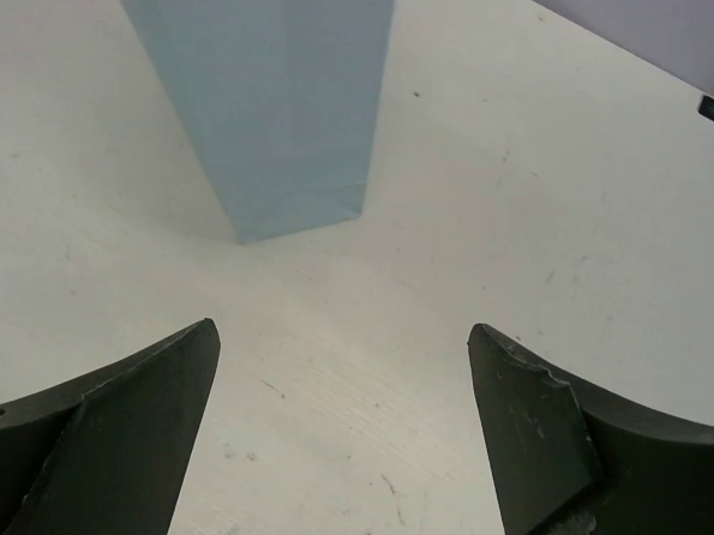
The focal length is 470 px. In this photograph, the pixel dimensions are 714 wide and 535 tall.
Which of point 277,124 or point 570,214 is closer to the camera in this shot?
point 277,124

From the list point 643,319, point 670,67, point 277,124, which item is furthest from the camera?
point 670,67

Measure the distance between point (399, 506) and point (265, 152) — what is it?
265 millimetres

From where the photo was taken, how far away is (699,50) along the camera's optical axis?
52.3 cm

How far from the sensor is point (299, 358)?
369 millimetres

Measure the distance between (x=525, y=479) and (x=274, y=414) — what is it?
278 millimetres

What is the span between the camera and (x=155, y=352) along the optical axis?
0.112 meters

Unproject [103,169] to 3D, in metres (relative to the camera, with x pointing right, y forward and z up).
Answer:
(-0.222, 0.414, 0.086)

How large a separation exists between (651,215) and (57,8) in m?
0.630

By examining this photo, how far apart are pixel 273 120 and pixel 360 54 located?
2.50 inches

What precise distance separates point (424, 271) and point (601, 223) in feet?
0.622

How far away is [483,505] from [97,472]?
12.85 inches

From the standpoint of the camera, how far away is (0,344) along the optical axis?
348 millimetres

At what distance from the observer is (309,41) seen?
9.33 inches

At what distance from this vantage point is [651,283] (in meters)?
0.432

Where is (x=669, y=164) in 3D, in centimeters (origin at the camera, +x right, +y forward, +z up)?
(33.0, 49.2, 10.9)

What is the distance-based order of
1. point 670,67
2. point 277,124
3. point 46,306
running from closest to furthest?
point 277,124, point 46,306, point 670,67

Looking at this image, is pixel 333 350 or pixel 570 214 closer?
pixel 333 350

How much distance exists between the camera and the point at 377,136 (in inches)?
18.16

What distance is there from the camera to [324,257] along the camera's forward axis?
1.329ft

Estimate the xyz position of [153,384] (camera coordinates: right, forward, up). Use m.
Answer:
(-0.045, 0.103, -0.026)

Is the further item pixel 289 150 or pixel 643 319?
pixel 643 319

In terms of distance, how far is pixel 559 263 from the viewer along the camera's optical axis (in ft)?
1.408
